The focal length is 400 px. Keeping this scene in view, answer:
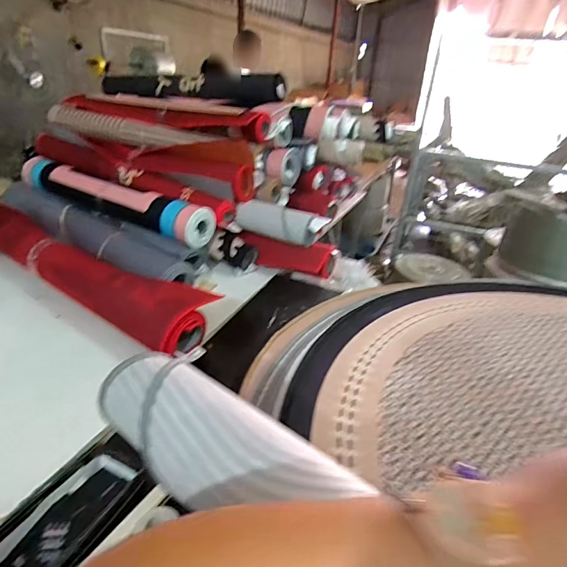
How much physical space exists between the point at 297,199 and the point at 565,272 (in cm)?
112.4

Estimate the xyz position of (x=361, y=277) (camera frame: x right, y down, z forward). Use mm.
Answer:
(282, -21, 1439)

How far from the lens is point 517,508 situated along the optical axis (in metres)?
0.166

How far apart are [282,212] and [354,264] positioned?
379 millimetres

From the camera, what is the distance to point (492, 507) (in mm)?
168

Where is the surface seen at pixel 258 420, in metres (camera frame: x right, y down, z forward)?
(-0.022, 0.117, 0.339)

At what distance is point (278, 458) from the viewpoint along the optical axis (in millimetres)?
308

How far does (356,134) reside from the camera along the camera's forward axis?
1.788 metres

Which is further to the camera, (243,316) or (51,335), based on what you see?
(243,316)

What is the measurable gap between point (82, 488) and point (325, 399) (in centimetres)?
45.0

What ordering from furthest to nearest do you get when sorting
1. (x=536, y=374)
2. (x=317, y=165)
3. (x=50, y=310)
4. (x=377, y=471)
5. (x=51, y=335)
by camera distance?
(x=317, y=165) > (x=50, y=310) > (x=51, y=335) > (x=536, y=374) > (x=377, y=471)

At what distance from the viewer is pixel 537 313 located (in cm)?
73.6

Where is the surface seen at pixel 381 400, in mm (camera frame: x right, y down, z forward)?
(124, 148, 505)

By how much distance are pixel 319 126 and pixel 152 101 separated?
26.56 inches

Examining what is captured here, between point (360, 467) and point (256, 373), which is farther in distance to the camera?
point (256, 373)

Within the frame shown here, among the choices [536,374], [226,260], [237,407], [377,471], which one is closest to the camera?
[237,407]

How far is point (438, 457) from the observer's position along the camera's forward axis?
1.425ft

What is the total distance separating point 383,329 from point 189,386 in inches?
14.96

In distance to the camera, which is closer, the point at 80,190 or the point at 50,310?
the point at 50,310

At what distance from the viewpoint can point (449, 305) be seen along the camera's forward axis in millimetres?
738

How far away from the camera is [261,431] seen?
1.075 ft

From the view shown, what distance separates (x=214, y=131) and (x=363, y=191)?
1.253 metres

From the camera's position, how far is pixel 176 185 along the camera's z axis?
143.5 centimetres
